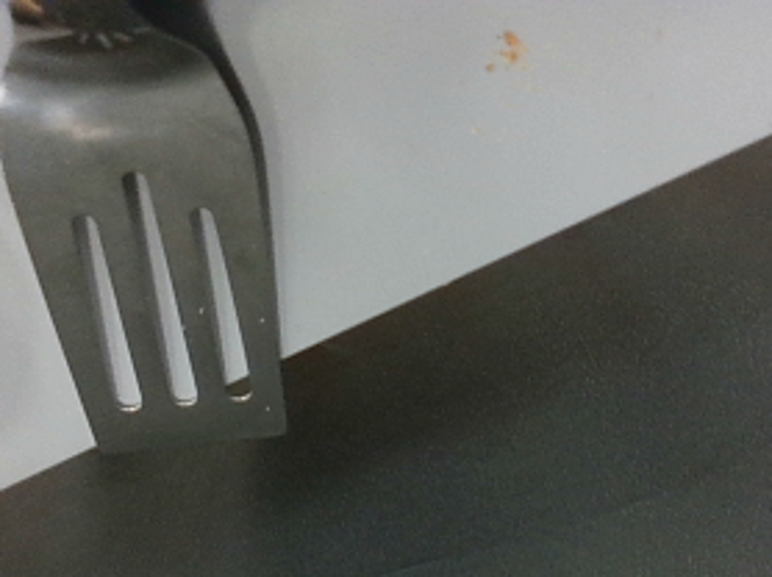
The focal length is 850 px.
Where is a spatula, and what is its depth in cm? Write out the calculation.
Location: (129, 145)
Endpoints: (26, 235), (265, 202)
Size in the image = sqrt((265 - 26)^2 + (235 - 202)^2) = 241 px
Real size ≈ 4.3 cm
Distance = focal length * real size / size in the image = 850 * 4.3 / 241 = 15.2 cm
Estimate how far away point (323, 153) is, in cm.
15.3
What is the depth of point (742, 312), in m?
0.333
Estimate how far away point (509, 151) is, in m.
0.156
